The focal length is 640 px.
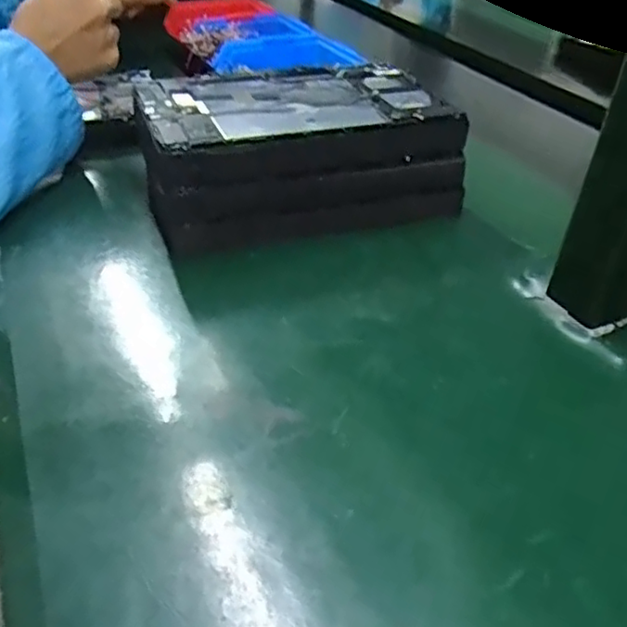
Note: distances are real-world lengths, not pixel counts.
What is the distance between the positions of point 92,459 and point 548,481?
22.8 cm

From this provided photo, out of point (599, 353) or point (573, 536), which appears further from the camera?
point (599, 353)

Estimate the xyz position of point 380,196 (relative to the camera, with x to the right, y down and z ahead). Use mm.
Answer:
(53, -93, 509)

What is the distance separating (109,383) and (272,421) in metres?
0.094

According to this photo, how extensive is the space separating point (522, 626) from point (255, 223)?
311mm

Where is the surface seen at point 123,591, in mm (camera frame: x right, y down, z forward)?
(-78, 115, 265)

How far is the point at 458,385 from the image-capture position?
377 millimetres

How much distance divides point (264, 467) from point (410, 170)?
0.937 feet

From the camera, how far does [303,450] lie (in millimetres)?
328

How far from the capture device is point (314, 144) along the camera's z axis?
465 millimetres

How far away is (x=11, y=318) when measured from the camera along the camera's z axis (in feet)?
1.358

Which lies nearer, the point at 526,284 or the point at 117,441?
the point at 117,441

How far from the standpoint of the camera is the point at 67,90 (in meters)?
0.559

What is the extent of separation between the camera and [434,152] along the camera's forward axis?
0.506m

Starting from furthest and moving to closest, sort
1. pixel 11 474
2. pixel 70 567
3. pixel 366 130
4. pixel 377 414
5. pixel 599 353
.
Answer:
pixel 366 130 → pixel 599 353 → pixel 377 414 → pixel 11 474 → pixel 70 567

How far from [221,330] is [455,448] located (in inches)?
6.54

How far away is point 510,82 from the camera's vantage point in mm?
1174

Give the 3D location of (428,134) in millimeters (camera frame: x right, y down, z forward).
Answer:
(89, -140, 498)

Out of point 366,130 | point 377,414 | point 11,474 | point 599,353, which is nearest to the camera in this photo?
point 11,474

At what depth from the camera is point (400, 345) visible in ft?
1.320

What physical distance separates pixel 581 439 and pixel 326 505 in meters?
0.145

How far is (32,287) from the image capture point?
0.448m

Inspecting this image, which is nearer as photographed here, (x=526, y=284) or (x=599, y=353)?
(x=599, y=353)
